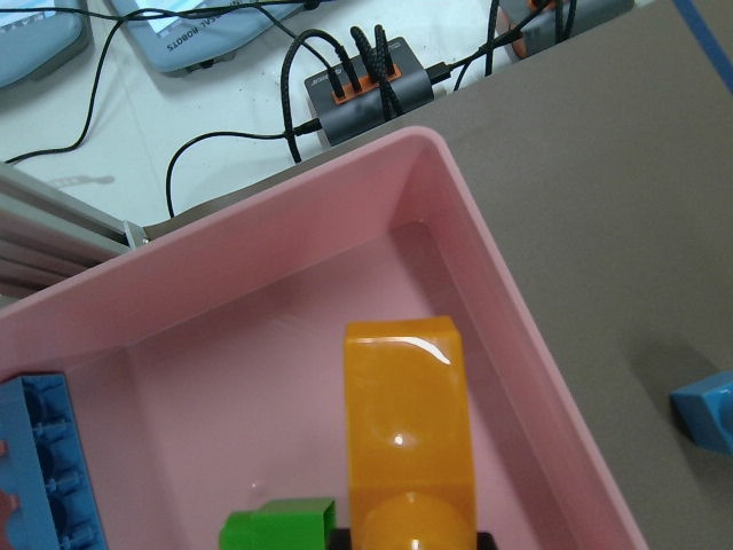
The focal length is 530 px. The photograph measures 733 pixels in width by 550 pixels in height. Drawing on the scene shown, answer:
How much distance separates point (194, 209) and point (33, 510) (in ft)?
0.633

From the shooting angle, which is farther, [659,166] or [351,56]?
[351,56]

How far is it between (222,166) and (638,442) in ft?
1.240

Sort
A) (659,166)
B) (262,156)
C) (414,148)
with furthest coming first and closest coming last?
(262,156) → (659,166) → (414,148)

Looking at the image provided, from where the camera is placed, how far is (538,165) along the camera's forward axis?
322 millimetres

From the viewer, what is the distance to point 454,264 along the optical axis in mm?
306

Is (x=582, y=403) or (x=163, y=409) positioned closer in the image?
(x=582, y=403)

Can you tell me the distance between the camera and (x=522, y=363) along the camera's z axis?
23.7 centimetres

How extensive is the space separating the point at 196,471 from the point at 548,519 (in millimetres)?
199

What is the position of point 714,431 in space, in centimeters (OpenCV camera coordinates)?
(16.7, 7.6, 25.5)

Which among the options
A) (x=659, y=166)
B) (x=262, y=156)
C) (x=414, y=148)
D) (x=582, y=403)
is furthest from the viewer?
(x=262, y=156)

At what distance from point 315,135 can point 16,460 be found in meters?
0.318

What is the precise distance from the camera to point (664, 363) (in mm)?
291

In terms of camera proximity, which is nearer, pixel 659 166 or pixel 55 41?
pixel 659 166

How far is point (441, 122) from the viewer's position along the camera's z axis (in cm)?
33.6

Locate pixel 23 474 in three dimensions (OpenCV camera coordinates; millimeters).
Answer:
(-191, 112, 292)

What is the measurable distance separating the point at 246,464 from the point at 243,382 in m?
0.047

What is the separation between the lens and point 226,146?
47.2cm

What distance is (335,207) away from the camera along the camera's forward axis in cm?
26.6

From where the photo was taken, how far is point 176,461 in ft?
1.029

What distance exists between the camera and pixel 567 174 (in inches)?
12.55

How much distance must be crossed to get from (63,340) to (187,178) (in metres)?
0.218

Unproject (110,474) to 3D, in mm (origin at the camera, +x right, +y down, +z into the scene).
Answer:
(-154, 121, 317)
